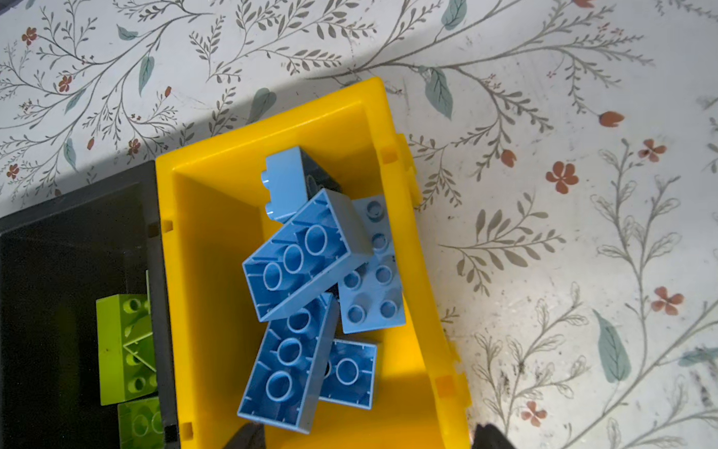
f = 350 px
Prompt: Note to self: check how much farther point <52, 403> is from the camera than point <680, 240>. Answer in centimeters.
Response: 3.0 centimetres

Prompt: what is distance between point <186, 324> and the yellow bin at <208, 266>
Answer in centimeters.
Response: 3.2 centimetres

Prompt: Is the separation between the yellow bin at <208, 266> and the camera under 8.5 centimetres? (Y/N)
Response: N

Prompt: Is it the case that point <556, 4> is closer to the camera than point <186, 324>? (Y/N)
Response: N

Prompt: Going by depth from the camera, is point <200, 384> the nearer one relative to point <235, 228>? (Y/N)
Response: Y

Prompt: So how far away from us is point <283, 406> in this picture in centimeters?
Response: 16.8 centimetres

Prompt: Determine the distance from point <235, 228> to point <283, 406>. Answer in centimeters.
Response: 10.0 centimetres

